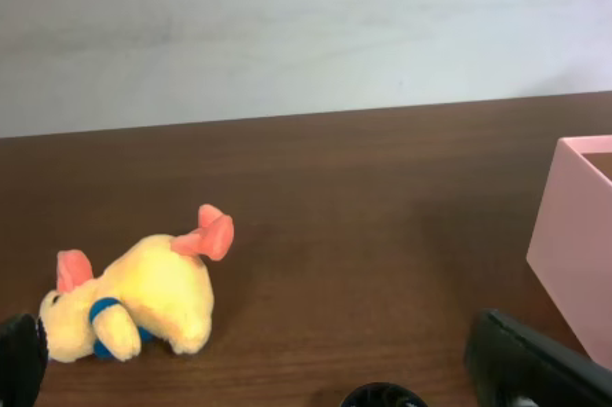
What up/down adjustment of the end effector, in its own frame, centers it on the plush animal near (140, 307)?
Down 0.128 m
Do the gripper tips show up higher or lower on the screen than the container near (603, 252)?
Lower
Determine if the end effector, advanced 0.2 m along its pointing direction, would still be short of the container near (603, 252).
No
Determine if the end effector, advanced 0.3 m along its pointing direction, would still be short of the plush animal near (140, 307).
No
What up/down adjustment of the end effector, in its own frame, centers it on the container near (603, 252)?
Down 0.069 m
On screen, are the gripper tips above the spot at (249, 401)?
Yes
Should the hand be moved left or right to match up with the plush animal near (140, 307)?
Left
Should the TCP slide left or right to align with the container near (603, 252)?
Right
